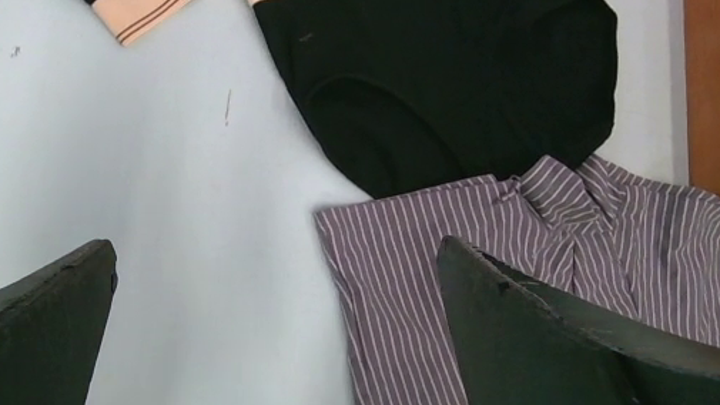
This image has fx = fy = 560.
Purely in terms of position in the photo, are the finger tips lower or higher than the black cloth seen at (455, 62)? lower
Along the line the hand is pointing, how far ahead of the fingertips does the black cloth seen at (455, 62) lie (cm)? 24.5 cm
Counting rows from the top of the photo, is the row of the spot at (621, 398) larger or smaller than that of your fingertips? larger
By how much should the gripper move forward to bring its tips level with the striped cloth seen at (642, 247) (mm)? 139 mm
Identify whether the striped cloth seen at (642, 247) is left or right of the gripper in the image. right
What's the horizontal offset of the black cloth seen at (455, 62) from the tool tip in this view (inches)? 5.1 in to the right
